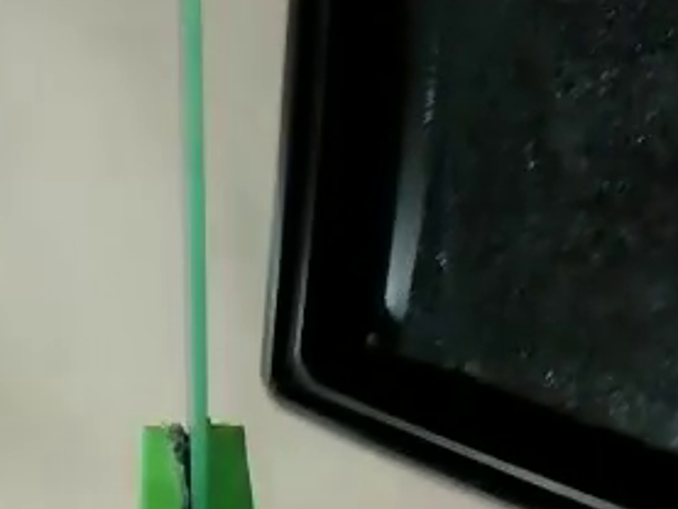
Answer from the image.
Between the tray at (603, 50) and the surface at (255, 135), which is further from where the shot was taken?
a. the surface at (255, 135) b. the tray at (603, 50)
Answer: a
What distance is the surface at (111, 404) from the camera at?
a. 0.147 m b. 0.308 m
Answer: b
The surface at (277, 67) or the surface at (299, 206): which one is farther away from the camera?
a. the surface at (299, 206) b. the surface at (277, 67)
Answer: b
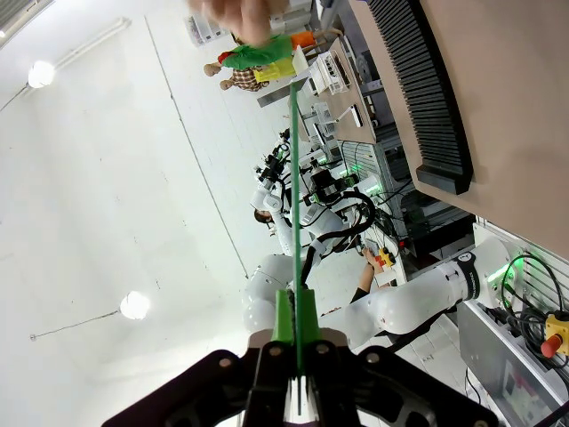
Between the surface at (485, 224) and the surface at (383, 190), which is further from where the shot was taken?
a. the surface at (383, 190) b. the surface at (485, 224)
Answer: a
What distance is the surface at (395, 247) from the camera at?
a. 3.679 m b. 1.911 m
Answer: b
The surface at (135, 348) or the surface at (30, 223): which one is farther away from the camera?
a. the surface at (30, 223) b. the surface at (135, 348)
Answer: b
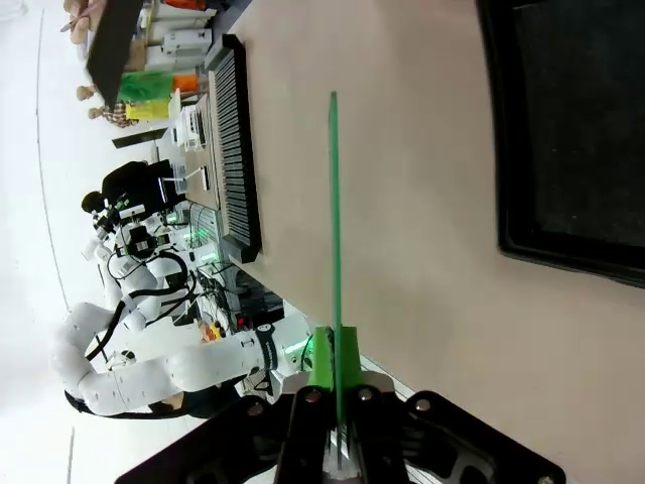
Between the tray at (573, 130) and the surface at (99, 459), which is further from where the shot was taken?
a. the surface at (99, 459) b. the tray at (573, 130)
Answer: a
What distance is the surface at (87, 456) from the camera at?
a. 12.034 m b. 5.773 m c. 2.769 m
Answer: c
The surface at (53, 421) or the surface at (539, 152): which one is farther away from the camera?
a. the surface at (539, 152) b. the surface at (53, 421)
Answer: b
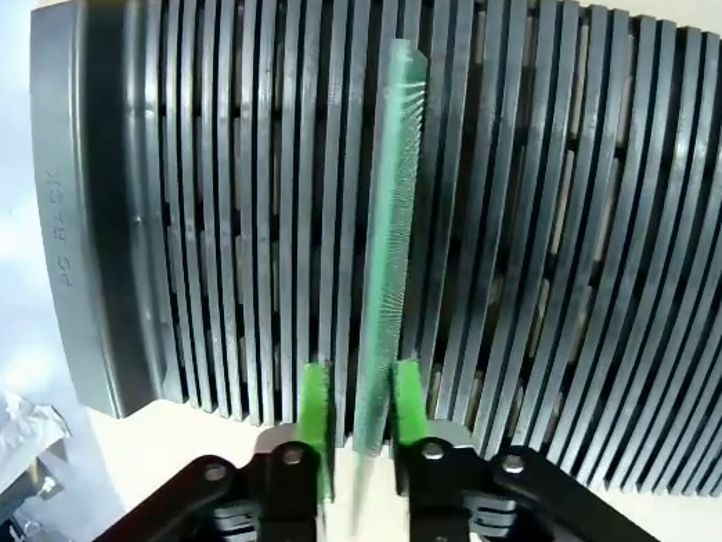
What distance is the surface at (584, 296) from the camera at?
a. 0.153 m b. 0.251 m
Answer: a
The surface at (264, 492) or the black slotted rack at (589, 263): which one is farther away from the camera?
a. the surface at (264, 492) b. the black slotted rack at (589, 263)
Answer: b
